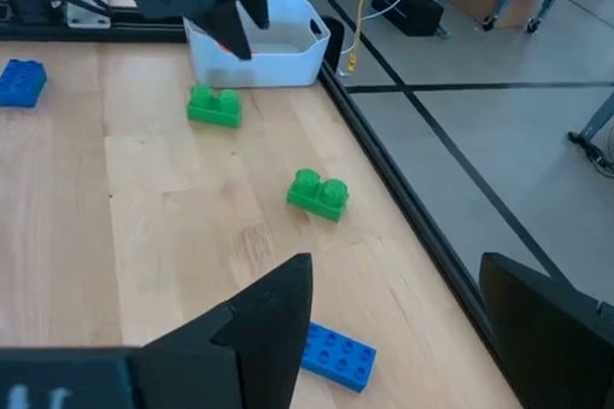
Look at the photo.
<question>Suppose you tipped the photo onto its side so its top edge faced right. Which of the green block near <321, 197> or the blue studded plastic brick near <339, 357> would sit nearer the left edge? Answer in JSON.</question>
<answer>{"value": "the blue studded plastic brick"}</answer>
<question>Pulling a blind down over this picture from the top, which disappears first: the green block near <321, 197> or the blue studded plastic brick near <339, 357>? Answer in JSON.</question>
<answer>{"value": "the green block"}</answer>
